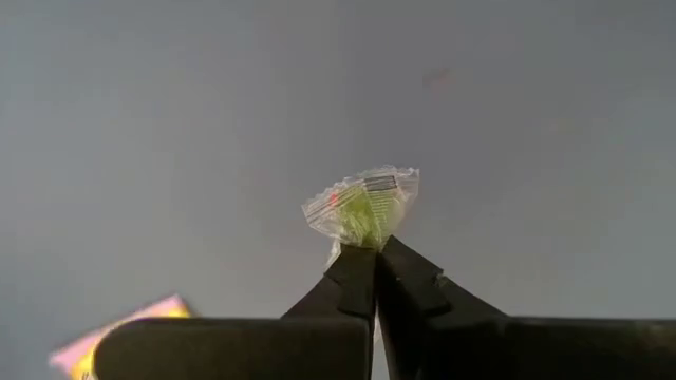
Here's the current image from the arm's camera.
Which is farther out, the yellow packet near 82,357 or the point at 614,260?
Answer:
the yellow packet near 82,357
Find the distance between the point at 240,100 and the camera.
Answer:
0.119 metres
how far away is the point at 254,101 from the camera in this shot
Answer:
0.118 metres
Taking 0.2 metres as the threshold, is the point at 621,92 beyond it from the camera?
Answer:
no
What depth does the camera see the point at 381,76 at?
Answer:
0.111 metres
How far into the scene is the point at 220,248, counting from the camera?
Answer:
0.133 metres
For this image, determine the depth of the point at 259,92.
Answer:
0.117 metres
